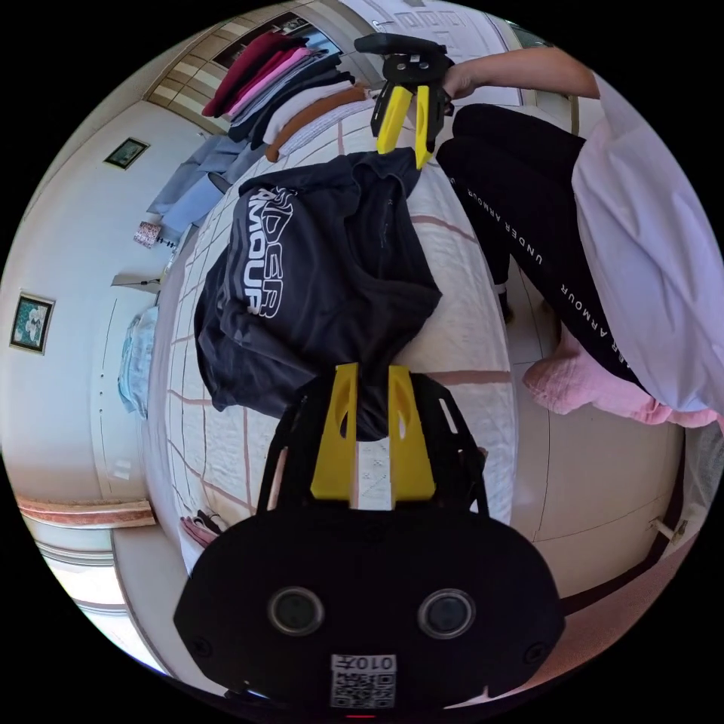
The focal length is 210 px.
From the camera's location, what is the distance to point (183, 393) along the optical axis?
1.560ft

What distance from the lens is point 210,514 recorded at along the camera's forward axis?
0.338 meters

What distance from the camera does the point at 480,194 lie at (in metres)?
0.261

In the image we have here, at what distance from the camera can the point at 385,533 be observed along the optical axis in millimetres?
46

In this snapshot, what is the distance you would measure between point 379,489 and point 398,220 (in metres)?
0.290

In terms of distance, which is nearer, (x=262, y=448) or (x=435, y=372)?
(x=435, y=372)

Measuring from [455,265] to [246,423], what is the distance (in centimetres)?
35.3

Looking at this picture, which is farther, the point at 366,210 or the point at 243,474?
the point at 243,474

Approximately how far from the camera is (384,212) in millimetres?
210

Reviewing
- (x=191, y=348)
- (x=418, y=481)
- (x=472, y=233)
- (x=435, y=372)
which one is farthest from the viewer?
(x=191, y=348)

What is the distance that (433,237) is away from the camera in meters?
0.206

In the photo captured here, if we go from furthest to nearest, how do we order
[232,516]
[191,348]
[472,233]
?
[191,348] → [232,516] → [472,233]

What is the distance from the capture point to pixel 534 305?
0.617 meters

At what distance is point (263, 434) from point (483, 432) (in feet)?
0.884

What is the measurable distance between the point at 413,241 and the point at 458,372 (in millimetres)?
149

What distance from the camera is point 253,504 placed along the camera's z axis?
0.886 ft

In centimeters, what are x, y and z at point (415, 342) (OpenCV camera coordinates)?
(4.6, -2.4, 19.1)

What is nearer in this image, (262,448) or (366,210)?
(366,210)

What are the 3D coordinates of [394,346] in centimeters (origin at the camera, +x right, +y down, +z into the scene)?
(2.6, -2.1, 19.0)

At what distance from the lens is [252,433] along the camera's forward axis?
281 millimetres

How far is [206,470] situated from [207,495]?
6.9cm

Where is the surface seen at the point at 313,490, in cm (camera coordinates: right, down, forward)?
(-1.7, 4.0, 6.2)
